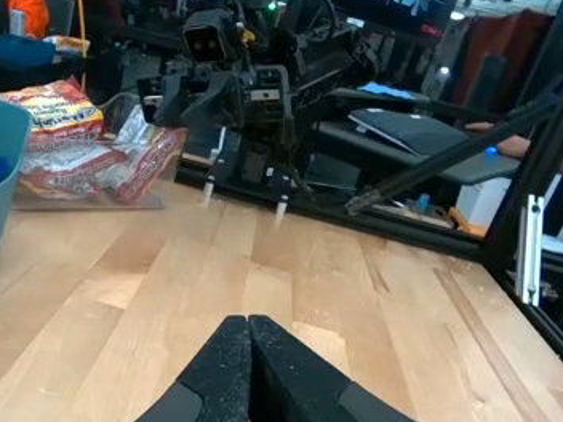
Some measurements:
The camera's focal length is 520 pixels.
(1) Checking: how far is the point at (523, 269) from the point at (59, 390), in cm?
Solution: About 61.1 cm.
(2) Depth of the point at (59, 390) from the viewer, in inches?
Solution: Roughly 12.0 in.
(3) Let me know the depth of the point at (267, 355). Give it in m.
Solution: Close to 0.084 m.
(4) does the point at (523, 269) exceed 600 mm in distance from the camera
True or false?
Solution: True.
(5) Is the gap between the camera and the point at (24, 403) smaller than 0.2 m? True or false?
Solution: False.
